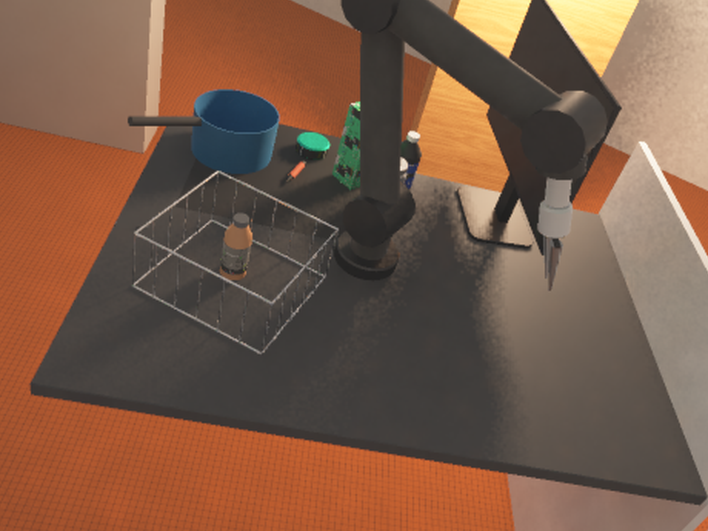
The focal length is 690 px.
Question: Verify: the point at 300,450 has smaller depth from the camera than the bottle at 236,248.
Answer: nope

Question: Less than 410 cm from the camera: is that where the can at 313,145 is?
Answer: yep

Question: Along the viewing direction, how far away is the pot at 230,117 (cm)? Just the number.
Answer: 176

